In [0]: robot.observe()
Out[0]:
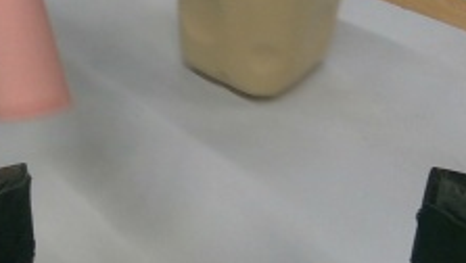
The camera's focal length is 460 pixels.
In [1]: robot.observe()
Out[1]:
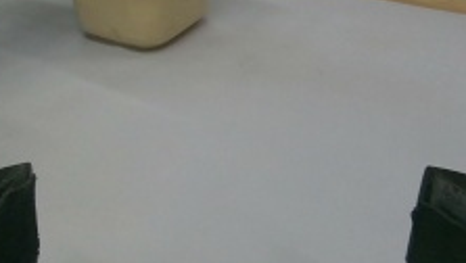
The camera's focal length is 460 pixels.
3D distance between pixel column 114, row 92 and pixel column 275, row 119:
0.102 meters
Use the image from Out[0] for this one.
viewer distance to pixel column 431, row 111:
0.299 meters
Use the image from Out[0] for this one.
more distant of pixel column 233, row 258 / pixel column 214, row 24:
pixel column 214, row 24
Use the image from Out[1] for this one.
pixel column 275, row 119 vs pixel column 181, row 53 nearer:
pixel column 275, row 119
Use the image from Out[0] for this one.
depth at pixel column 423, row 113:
0.297 meters
